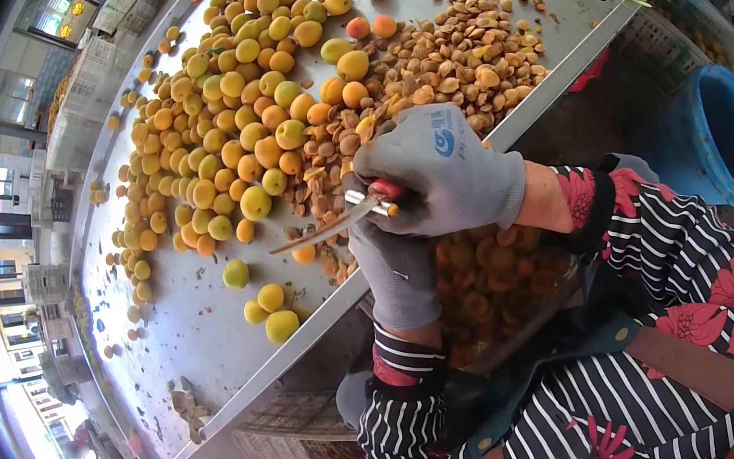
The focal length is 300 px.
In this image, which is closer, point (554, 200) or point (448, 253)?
point (554, 200)

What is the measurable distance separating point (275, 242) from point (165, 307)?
410 mm

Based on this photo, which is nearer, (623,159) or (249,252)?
(623,159)

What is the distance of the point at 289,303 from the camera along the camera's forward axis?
1.421ft

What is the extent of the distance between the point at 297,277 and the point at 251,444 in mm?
751

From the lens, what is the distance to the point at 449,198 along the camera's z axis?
0.193 metres

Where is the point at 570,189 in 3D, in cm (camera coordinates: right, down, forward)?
(16.1, -3.3, 19.5)

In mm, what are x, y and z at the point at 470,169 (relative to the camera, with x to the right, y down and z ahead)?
(68, -40, 186)

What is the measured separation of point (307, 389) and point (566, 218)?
0.967m

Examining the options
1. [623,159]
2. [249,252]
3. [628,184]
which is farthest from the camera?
[249,252]

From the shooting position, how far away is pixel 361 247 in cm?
23.2

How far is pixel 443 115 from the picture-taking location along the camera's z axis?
0.192 m

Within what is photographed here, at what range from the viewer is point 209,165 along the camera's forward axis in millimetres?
458

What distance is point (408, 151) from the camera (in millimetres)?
181

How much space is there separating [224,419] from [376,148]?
0.570m

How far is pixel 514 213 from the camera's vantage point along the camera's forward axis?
8.35 inches

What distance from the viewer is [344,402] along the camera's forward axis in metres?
0.339

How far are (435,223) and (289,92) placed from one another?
0.328m

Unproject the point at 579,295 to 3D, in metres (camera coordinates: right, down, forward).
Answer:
(0.356, 0.116, 0.399)

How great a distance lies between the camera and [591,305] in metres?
0.311

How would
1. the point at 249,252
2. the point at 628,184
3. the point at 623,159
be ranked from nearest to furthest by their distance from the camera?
the point at 628,184 < the point at 623,159 < the point at 249,252

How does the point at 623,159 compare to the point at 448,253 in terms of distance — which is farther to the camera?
the point at 448,253

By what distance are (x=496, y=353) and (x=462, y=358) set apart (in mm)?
70
